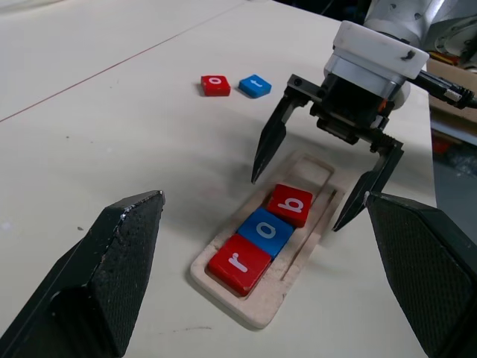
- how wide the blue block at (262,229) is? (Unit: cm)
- It's about 3.4cm across.
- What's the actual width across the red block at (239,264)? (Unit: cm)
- Maybe 3.3cm.
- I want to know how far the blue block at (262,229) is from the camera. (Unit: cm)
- 22.5cm.
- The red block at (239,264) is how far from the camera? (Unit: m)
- About 0.201m from the camera.
